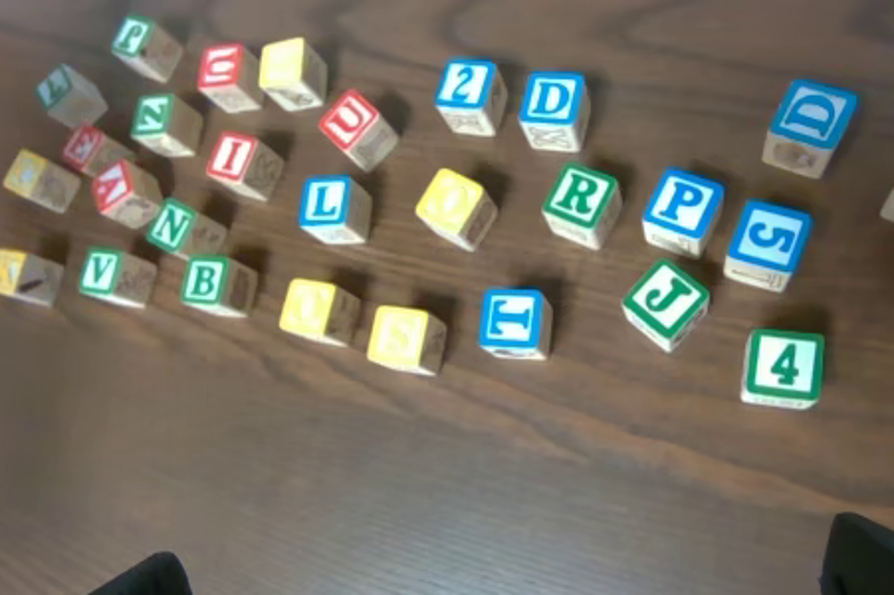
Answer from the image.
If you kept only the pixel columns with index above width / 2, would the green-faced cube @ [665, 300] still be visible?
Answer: Yes.
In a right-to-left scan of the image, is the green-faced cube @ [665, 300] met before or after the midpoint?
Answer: Before.
